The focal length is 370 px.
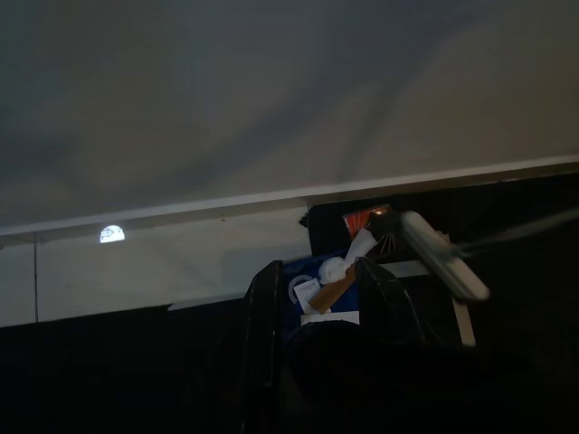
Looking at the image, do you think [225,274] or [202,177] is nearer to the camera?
[202,177]

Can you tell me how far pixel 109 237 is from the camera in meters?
0.69

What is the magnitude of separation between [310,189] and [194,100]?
33.6 centimetres

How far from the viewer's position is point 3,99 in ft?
0.96

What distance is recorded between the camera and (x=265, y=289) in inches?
3.49

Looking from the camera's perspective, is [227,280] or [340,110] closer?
[340,110]

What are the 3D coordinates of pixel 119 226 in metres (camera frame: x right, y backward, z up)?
(-0.314, -0.666, -0.017)

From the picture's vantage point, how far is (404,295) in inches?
3.62

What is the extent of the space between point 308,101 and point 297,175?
21.0 centimetres

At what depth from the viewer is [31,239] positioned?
65.8cm

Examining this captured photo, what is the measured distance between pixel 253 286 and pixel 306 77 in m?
0.28

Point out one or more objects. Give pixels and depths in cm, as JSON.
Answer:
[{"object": "dustpan", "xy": [290, 277], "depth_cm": 69.3}]

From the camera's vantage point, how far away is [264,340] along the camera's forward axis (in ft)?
0.24

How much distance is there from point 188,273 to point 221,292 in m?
0.07

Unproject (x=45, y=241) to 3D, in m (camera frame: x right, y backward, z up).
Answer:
(-0.459, -0.677, -0.046)

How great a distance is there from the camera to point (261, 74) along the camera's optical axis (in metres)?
0.32

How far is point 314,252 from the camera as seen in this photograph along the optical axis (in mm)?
706

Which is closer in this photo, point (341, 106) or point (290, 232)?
point (341, 106)
